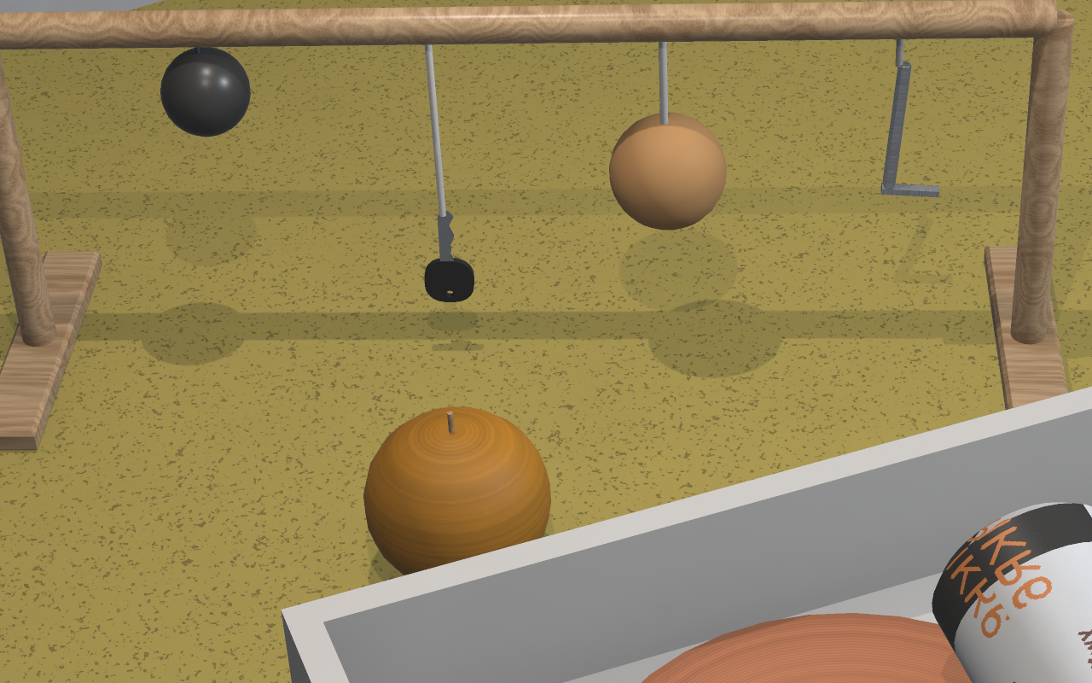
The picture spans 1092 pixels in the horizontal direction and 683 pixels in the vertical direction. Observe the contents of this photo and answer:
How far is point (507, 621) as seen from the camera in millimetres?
1052

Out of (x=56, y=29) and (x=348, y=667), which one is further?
(x=56, y=29)

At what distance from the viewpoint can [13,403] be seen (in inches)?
49.12

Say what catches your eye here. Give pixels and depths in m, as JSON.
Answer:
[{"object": "key", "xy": [448, 269], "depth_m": 1.251}, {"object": "ball", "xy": [205, 91], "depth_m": 1.177}]

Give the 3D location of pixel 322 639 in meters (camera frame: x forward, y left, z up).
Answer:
(1.007, 0.090, -0.120)

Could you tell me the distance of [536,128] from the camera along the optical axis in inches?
57.36

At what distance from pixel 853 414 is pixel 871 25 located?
0.198m

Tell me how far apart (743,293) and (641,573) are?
0.288m

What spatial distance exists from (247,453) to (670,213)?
23.8 centimetres

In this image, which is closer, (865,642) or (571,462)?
(865,642)

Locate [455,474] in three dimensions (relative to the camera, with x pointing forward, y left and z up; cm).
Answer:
(109.2, 4.0, -5.8)

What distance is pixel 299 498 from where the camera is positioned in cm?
119.7

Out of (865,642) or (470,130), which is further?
(470,130)

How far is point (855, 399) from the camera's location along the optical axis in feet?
4.062

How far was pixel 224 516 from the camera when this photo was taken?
3.898 ft

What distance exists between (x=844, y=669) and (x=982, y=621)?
107 millimetres

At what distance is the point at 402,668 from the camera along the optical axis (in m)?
1.045

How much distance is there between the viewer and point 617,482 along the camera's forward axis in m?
1.195
